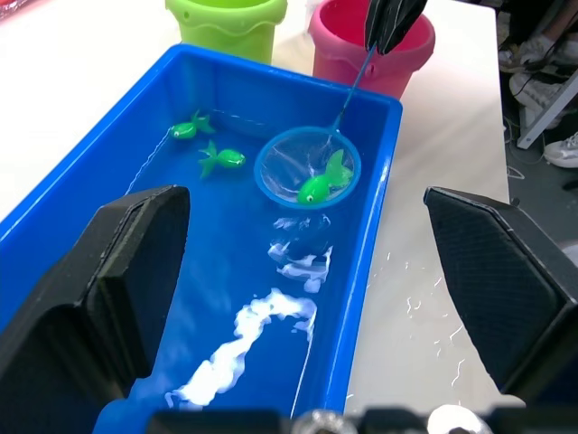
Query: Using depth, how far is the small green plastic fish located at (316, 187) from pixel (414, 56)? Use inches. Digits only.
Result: 5.2
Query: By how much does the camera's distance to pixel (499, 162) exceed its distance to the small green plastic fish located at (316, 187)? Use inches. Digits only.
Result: 4.4
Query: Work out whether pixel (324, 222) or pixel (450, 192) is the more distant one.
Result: pixel (324, 222)
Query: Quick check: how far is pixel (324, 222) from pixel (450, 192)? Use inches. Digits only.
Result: 7.3
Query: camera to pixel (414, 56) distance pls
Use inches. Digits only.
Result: 10.8
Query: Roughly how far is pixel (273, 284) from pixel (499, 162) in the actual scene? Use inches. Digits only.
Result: 10.9
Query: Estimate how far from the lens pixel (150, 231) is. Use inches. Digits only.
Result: 2.7
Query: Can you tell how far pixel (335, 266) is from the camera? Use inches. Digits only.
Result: 9.6
